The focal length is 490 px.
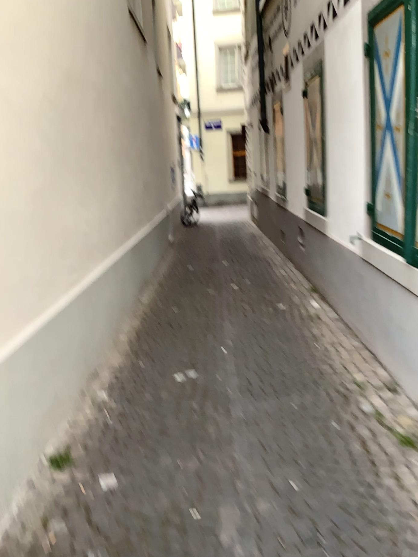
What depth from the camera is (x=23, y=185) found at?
8.33ft

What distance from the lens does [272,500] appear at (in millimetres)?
2248

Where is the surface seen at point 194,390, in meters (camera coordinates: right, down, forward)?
(-0.10, 0.78, 3.42)

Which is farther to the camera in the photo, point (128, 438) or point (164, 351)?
point (164, 351)

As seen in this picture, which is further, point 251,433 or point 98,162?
point 98,162

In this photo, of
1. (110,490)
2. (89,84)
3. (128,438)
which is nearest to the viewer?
(110,490)

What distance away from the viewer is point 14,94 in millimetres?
2458

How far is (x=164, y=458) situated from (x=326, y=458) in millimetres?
841

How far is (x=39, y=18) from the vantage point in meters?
2.89

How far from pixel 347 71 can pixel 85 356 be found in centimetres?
297

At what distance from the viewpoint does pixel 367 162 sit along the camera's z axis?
11.4 feet

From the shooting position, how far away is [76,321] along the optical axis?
3287mm

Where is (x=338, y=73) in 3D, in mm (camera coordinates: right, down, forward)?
(1093, -1732, 4136)

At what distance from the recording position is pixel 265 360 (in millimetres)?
3885

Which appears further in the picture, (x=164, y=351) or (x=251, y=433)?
(x=164, y=351)

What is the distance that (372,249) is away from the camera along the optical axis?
3.51 meters

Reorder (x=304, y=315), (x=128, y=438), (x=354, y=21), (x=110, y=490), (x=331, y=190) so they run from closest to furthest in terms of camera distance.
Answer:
1. (x=110, y=490)
2. (x=128, y=438)
3. (x=354, y=21)
4. (x=331, y=190)
5. (x=304, y=315)

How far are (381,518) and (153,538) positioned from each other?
0.96 metres

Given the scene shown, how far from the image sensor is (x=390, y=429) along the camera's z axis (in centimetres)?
266

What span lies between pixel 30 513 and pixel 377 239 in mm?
2640

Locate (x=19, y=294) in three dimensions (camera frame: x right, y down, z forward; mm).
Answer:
(-940, 81, 2442)

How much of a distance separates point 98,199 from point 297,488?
2.83m

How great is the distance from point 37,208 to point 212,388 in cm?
168
